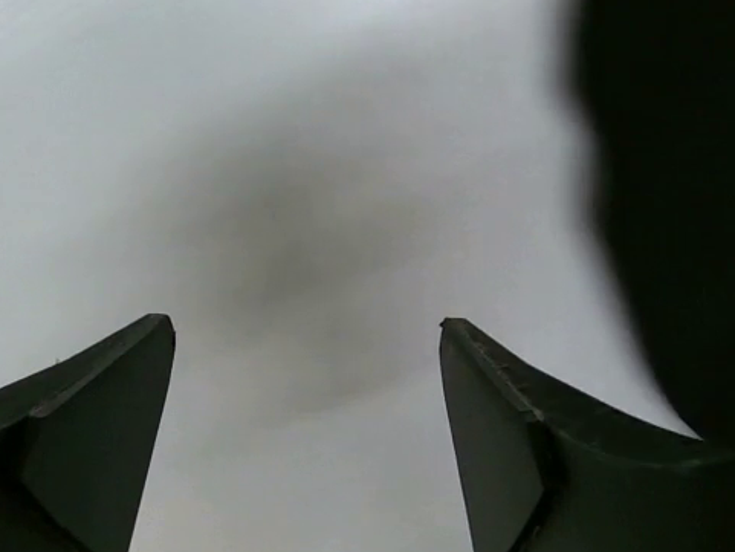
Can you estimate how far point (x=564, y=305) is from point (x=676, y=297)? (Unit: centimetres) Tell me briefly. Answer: The direct distance between point (x=676, y=297) and point (x=564, y=305) works out to 5.3 cm.
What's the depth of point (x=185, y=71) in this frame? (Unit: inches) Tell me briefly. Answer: From the viewpoint of this photo, point (x=185, y=71) is 8.7 in away.
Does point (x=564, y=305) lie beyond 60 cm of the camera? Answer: no
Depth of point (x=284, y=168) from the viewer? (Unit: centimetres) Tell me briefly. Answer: From the lens, point (x=284, y=168) is about 24.3 cm away.
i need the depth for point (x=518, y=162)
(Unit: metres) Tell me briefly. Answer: From the viewpoint of this photo, point (x=518, y=162) is 0.252 m away.
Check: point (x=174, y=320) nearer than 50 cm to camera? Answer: yes
